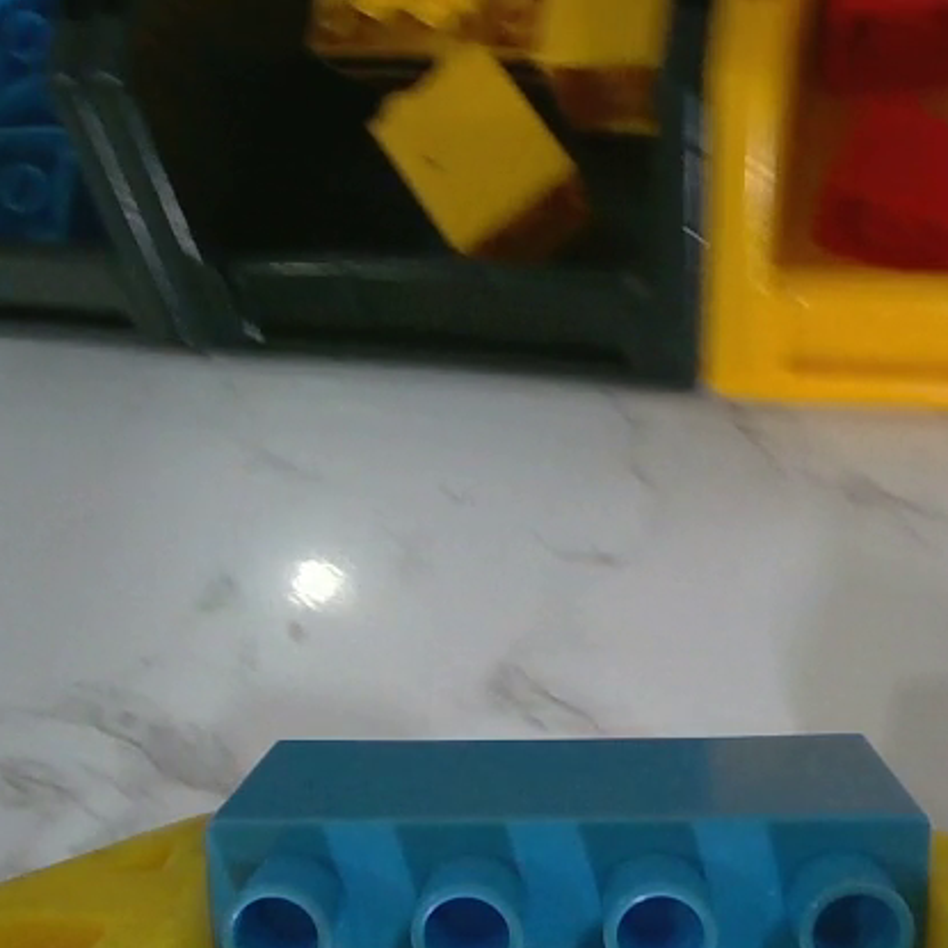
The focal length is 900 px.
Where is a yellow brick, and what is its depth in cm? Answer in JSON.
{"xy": [462, 133], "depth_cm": 20.0}
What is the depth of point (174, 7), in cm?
17.8
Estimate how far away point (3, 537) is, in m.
0.26
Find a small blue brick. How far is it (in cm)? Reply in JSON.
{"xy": [21, 188], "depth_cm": 24.0}
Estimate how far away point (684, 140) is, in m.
0.15
